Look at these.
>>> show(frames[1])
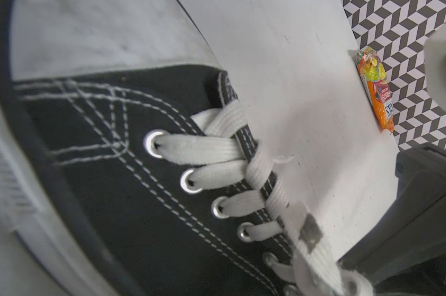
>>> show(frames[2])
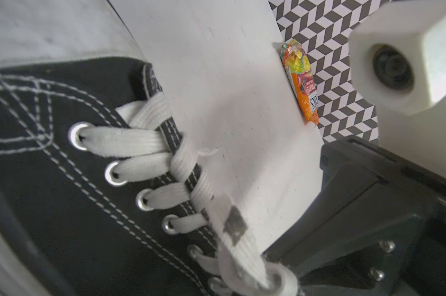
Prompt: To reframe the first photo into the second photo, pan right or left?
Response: right

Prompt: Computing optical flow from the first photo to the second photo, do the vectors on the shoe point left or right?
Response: left

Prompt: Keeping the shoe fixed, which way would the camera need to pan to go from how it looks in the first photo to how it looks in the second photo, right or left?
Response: right

